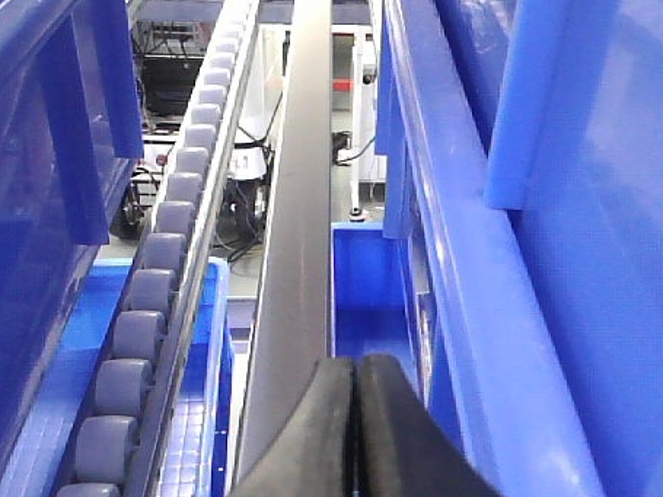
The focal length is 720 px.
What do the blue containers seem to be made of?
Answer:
Plastic
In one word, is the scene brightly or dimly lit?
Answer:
Brightly
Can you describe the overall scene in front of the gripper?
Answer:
The gripper points along a flow rack, with a track of grey rollers on the left and a flat dark rail in the middle. Blue bins sit on both sides and on a lower level. White equipment, wheels and loose cables can be seen in the background.
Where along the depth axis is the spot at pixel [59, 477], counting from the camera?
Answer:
330 millimeters.
